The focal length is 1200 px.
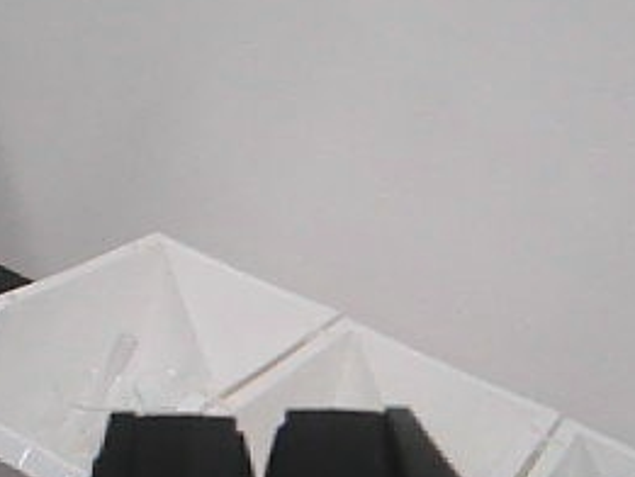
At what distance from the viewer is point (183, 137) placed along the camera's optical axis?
924mm

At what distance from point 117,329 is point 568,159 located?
0.328 metres

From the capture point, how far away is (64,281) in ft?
2.554

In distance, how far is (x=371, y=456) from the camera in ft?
0.356

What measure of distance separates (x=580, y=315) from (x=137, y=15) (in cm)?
39.8

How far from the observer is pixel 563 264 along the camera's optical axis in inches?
32.08

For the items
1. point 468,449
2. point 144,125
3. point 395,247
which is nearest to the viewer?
point 468,449

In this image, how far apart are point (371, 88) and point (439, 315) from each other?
168mm

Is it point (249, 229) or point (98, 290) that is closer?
point (98, 290)

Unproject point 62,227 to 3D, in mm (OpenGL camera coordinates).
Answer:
(-214, 9, -998)

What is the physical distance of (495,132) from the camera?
814mm

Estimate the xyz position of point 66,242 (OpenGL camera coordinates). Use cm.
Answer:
(-21.0, -0.3, -99.8)

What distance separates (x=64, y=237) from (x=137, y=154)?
0.108 m

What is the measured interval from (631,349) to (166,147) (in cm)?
37.5

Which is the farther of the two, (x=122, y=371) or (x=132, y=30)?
(x=132, y=30)

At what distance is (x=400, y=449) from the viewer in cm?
10.9

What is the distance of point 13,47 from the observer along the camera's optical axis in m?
0.979

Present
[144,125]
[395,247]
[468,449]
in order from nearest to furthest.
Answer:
[468,449] → [395,247] → [144,125]

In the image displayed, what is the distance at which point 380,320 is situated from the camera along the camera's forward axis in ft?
2.903

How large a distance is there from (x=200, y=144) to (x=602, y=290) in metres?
0.316

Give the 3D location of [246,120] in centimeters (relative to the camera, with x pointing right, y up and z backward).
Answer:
(-5.3, 8.8, -89.6)

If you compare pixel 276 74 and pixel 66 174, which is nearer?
pixel 276 74

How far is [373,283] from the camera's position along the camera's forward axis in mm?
880
